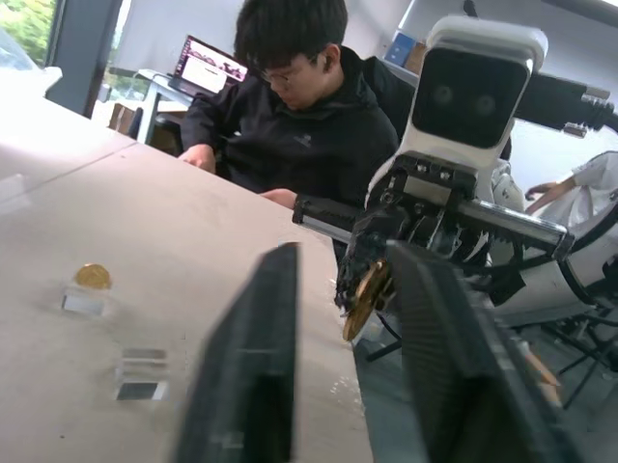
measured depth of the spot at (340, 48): 32.5 in
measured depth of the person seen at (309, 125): 34.4 in
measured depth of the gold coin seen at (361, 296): 4.8 in
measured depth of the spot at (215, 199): 23.5 in
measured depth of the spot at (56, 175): 17.4 in
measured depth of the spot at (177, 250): 15.9 in
